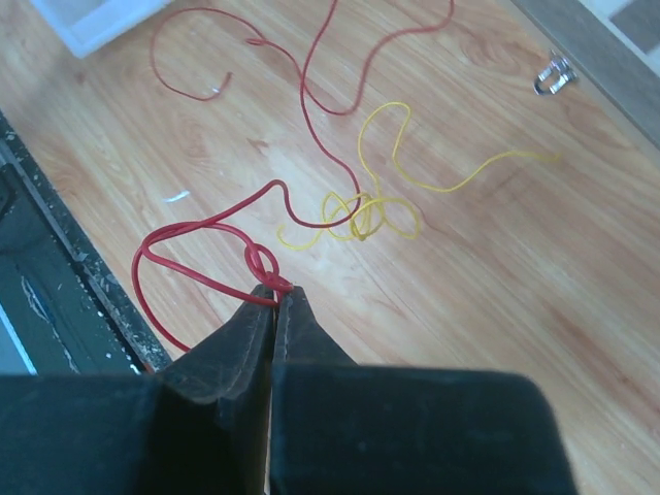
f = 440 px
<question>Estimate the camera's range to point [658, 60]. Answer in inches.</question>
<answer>10.2 in or so.</answer>
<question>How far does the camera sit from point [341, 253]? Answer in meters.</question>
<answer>0.347 m or so.</answer>
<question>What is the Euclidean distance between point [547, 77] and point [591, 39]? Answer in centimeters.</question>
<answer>3.3 cm or so.</answer>
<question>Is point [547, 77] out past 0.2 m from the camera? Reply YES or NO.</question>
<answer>YES</answer>
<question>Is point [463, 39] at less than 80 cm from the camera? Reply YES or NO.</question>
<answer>YES</answer>
